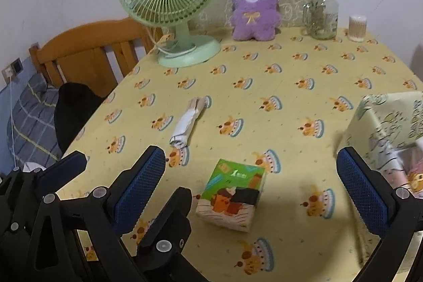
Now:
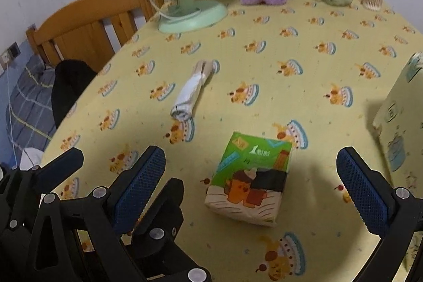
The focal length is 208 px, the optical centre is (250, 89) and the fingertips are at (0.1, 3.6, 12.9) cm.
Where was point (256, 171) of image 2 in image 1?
[235, 189]
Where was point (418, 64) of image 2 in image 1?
[365, 106]
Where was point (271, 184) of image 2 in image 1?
[246, 199]
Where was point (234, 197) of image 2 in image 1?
[218, 208]
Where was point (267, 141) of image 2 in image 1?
[245, 167]
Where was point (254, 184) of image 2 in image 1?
[233, 198]
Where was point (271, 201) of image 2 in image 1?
[245, 211]
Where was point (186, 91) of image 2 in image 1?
[182, 123]
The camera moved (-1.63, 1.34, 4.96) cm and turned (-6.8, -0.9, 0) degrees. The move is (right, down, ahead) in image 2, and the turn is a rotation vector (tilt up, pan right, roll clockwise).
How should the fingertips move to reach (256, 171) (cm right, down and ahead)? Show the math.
Match in image 1: (235, 189)
Lens distortion: too large to triangulate
Estimated depth ≈ 14.9 cm
Right of the camera ≈ 0.4 cm
Down from the camera ≈ 6.2 cm
From the fingertips = (right, down, depth) - fingertips = (0.4, 6.2, 14.9) - (0.1, 3.6, 12.9) = (0.3, 2.6, 2.0) cm
Would the fingertips close on that exact spot? no
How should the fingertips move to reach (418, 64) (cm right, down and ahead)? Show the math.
Match in image 1: (365, 106)
Lens distortion: too large to triangulate
Estimated depth ≈ 11.3 cm
Right of the camera ≈ 12.1 cm
Down from the camera ≈ -1.8 cm
From the fingertips = (right, down, depth) - fingertips = (12.1, -1.8, 11.3) - (0.1, 3.6, 12.9) = (12.0, -5.4, -1.6) cm
Would the fingertips close on that exact spot? no
